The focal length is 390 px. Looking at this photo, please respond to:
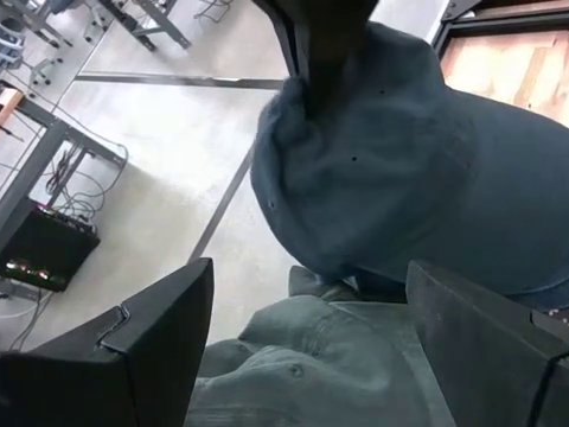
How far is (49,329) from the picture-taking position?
2.490m

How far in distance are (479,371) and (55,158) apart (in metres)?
3.287

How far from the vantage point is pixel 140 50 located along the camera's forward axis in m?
3.901

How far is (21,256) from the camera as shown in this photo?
2.323 metres

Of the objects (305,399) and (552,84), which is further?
(552,84)

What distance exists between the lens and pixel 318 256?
0.836ft

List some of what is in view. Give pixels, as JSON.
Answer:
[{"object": "green cap", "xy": [308, 355]}]

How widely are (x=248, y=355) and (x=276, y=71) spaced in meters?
2.409

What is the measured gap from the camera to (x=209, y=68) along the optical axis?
9.683 feet

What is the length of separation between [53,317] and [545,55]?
2.903m

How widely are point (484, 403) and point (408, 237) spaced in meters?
0.191

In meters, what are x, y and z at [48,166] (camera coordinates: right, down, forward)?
(-1.741, -0.344, 2.773)

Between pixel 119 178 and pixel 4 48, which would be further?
pixel 4 48

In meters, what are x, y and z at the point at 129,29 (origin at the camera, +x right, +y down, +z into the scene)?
(-1.426, -1.697, 3.497)

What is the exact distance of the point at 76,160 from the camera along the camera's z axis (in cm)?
284.1

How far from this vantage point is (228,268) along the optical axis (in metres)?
1.865

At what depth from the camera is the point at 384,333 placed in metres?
0.245

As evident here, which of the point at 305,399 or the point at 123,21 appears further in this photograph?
the point at 123,21
